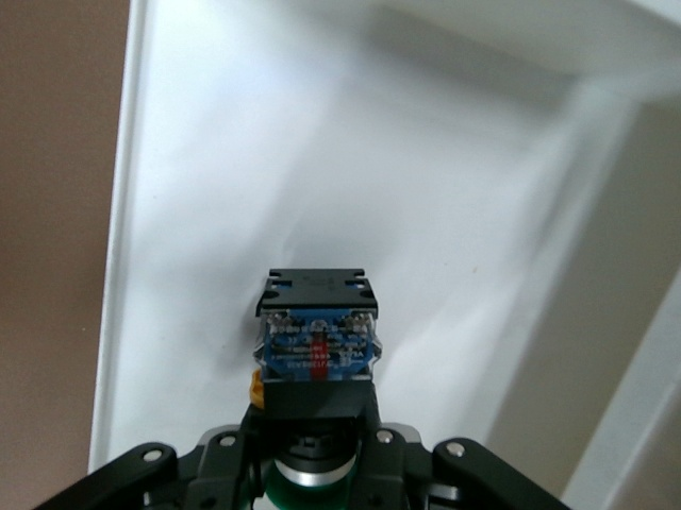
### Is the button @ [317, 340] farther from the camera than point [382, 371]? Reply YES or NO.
NO.

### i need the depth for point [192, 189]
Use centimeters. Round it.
Around 16 centimeters.

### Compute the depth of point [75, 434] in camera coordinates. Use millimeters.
Around 245 millimeters.

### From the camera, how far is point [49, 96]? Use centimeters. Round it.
Around 18 centimeters.

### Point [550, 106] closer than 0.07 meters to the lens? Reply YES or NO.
NO.

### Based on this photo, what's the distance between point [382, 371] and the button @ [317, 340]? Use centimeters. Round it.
Around 9 centimeters.

